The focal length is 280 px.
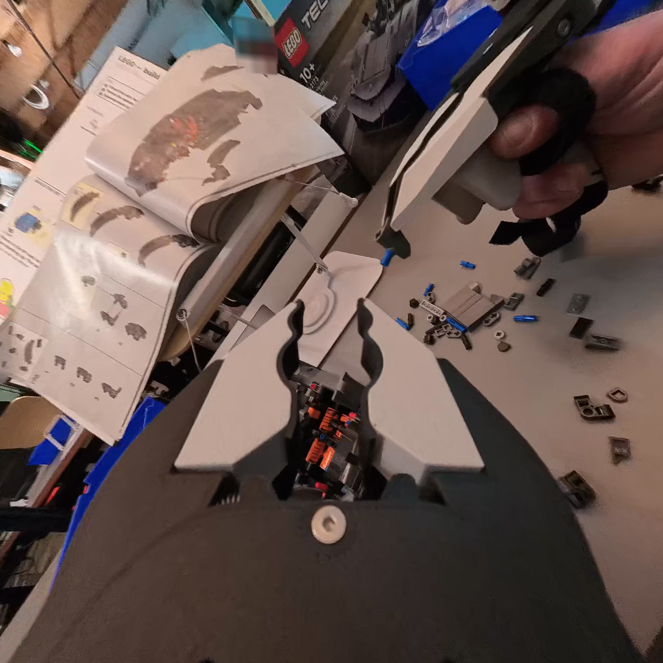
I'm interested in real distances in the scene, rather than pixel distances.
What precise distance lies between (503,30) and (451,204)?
8.9 cm

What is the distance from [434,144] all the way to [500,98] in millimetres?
30

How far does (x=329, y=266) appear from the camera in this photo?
0.491m

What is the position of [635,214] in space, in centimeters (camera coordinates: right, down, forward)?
(24.1, -9.3, 22.0)

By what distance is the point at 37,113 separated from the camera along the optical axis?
436.3cm

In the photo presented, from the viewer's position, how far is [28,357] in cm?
32.7

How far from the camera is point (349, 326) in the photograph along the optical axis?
387 millimetres

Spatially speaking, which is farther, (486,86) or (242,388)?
(486,86)

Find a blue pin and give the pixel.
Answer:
(386, 260)

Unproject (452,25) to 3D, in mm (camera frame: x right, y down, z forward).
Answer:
(165, -417, 379)

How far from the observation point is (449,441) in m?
0.068

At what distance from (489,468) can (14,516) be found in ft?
3.617

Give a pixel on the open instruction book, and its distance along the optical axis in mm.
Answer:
(150, 222), 310 mm

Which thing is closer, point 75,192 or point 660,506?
point 660,506

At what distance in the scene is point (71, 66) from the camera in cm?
440.8

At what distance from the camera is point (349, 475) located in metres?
0.230

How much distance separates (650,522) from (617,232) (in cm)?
20.4

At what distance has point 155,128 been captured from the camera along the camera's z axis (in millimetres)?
306

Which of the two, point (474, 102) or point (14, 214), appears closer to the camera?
point (474, 102)
